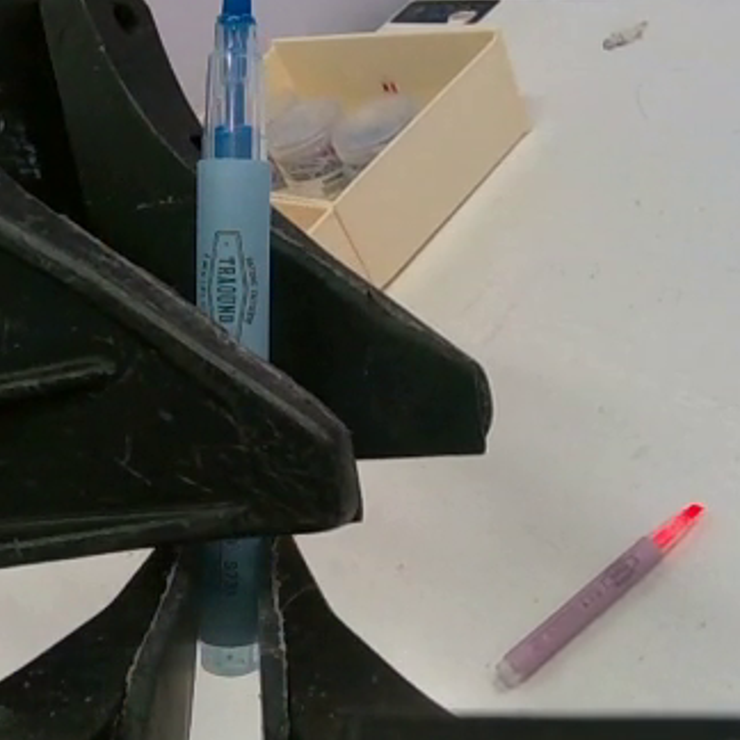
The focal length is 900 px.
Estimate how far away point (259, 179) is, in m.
0.131
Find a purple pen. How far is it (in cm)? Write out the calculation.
Location: (601, 592)
Endpoints: (498, 683), (700, 505)
Apparent size = sqrt((700 - 498)**2 + (683 - 505)**2) = 269 px
Physical size ~ 11.0 cm
Distance = focal length * physical size / apparent size = 900 * 11.0 / 269 = 36.8 cm
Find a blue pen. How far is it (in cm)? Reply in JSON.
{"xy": [231, 170], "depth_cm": 12.9}
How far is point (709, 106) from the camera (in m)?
0.526
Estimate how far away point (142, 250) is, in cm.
16.8
